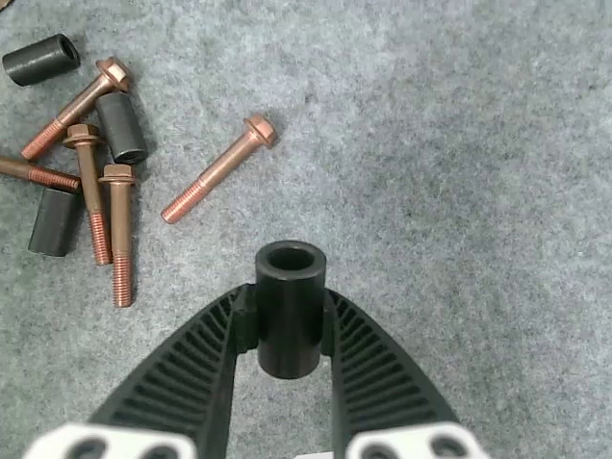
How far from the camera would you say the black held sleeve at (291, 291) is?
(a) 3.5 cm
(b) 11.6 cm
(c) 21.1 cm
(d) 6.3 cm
(b)
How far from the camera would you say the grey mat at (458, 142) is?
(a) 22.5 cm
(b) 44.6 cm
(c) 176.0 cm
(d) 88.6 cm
(a)
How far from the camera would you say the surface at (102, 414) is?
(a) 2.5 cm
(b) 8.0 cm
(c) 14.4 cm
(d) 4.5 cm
(b)
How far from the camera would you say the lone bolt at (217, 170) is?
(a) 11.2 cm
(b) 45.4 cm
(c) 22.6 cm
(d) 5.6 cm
(c)
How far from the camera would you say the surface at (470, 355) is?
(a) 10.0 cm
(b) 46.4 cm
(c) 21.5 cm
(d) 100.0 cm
(c)
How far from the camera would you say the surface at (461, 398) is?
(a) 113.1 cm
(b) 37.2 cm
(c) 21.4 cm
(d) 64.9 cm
(c)
